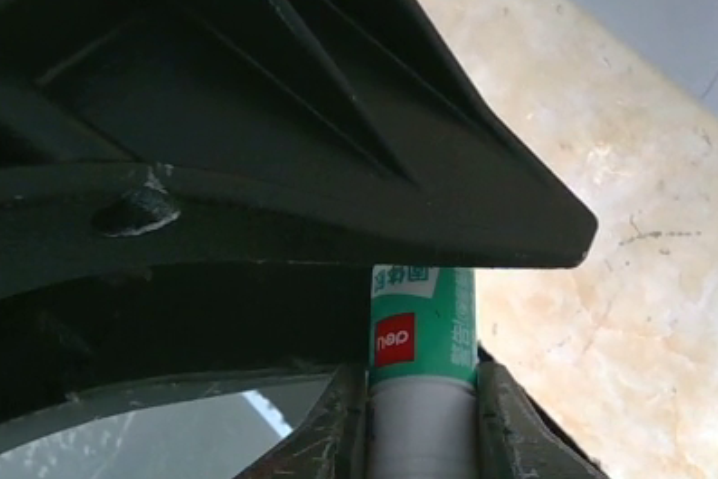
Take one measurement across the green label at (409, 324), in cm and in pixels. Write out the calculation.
Physical size ≈ 1.8 cm
Edges: (373, 324), (474, 324)
Size in pixels = 474 − 373 = 101 px
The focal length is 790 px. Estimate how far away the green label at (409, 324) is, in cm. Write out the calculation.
Depth = focal length × physical size / size in pixels = 790 × 1.8 / 101 = 14.1 cm
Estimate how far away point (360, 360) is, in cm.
14.8
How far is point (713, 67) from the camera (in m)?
0.283
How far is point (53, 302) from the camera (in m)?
0.119
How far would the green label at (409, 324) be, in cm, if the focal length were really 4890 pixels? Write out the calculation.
Depth = focal length × physical size / size in pixels = 4890 × 1.8 / 101 = 87.1 cm
